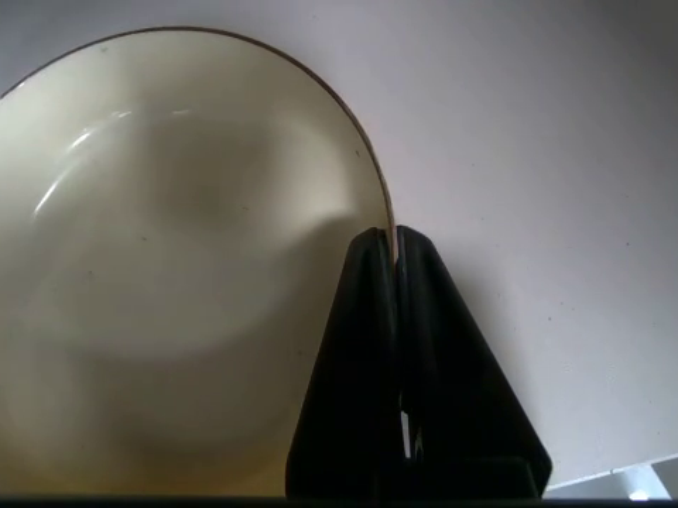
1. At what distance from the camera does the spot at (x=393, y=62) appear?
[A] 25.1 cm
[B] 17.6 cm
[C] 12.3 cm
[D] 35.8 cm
[B]
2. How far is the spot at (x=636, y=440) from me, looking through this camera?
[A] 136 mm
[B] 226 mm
[A]
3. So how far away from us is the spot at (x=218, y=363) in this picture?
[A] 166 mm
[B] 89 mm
[A]
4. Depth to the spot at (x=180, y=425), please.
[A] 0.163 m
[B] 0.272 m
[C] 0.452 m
[A]
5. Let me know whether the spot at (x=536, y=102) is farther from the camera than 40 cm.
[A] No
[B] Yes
[A]
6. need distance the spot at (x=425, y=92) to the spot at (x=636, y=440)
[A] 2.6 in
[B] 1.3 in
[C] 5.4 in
[C]
